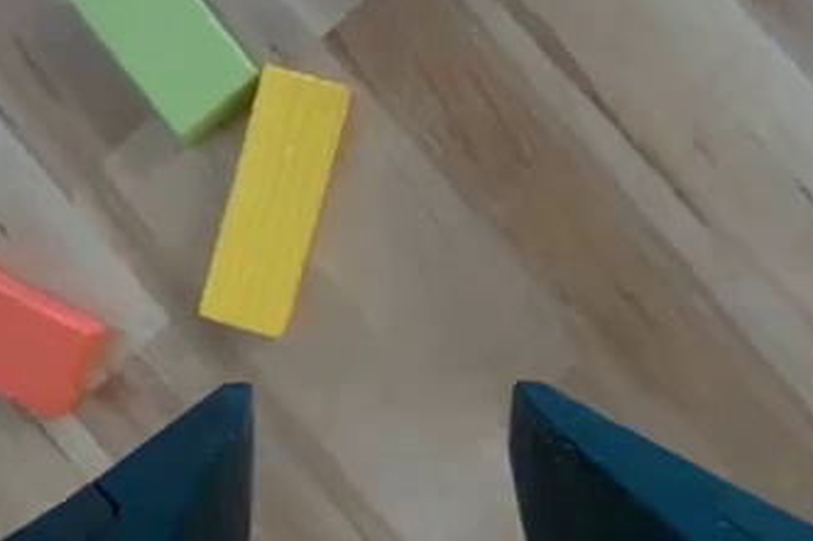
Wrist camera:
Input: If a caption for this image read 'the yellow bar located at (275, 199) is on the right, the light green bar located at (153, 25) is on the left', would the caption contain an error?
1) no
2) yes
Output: 1)
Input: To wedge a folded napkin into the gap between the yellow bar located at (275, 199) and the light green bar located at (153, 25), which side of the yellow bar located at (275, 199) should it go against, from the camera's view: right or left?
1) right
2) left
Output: 2)
